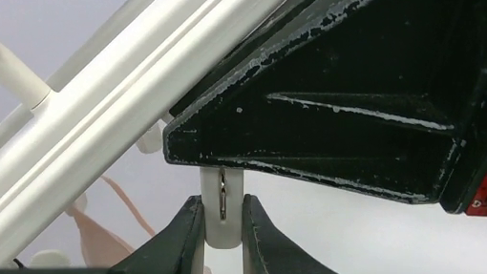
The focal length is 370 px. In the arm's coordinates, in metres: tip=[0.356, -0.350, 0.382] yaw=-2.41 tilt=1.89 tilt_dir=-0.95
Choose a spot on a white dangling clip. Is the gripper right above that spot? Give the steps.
White dangling clip: at (222, 217)
Spot straight below the gripper: (223, 206)
Gap right in the picture ≈ 0.001 m
Gap up in the picture ≈ -0.012 m
Picture right, in the arm's axes = (cos(yaw), sin(yaw)) = (cos(-2.41), sin(-2.41)) = (-0.744, -0.668)
Picture up, in the arm's axes = (-sin(yaw), cos(yaw)) = (0.668, -0.744)
Move = gap right * picture right + gap up * picture up = 0.001 * (-0.744, -0.668) + (-0.012) * (0.668, -0.744) = (-0.009, 0.008) m
Goal = tip + move = (0.356, -0.350) + (-0.009, 0.008) = (0.347, -0.342) m
Length of the move = sqrt((-0.009)^2 + 0.008^2) = 0.012 m
Lined up (within 0.02 m)? 0.012 < 0.02, so yes
